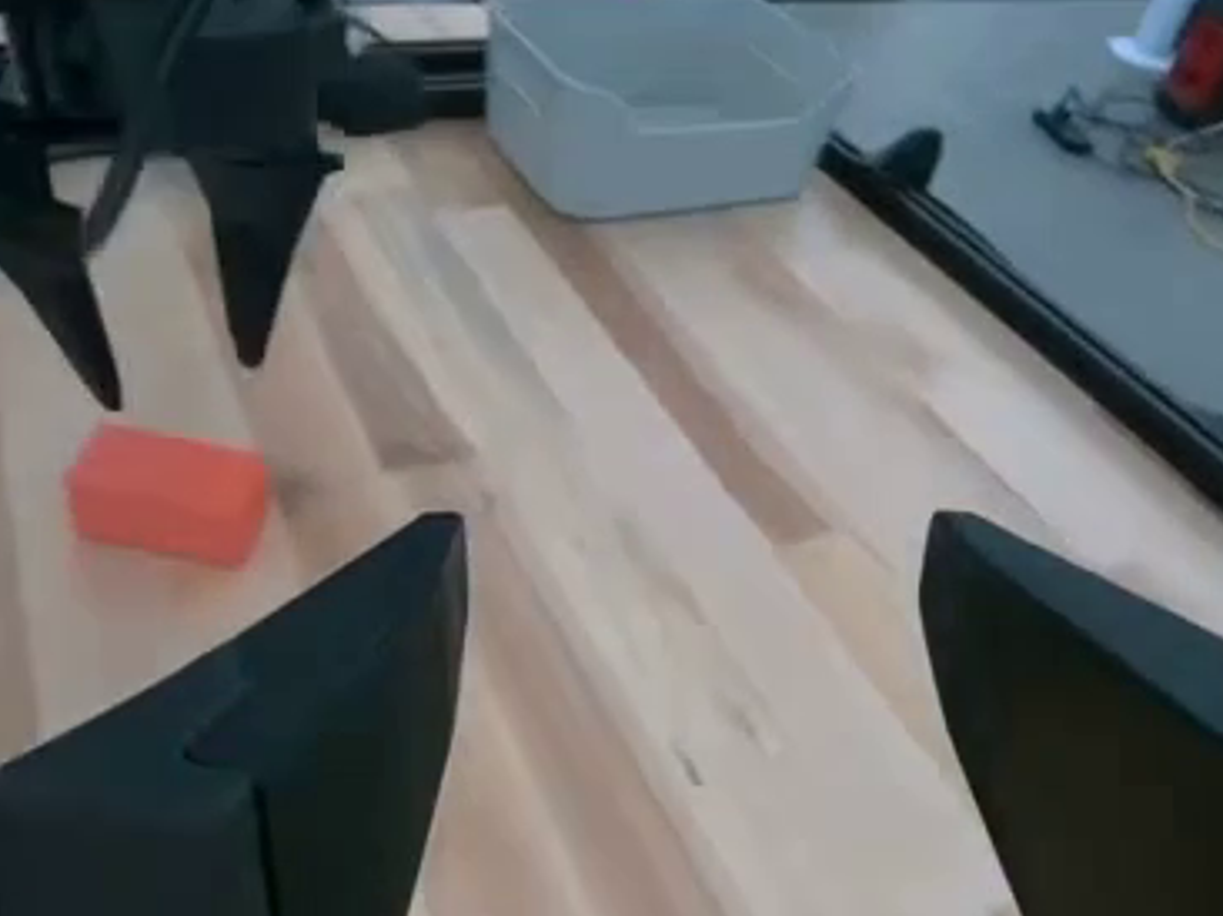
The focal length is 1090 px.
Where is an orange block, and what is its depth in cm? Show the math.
Position in the image: (165, 493)
Opposite edges: (68, 474), (261, 513)
Size in pixels = √((261 - 68)² + (513 - 474)²) = 197 px
Real size ≈ 6.5 cm
Distance = focal length × real size / size in pixels = 1090 × 6.5 / 197 = 36.0 cm
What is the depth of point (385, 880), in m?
0.082
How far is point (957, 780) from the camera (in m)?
0.363
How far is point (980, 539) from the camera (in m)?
0.098
